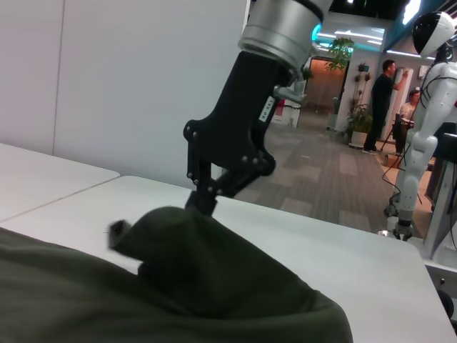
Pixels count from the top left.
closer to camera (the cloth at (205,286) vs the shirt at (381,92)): the cloth
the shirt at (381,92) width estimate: 20 centimetres
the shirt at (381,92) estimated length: 45 centimetres
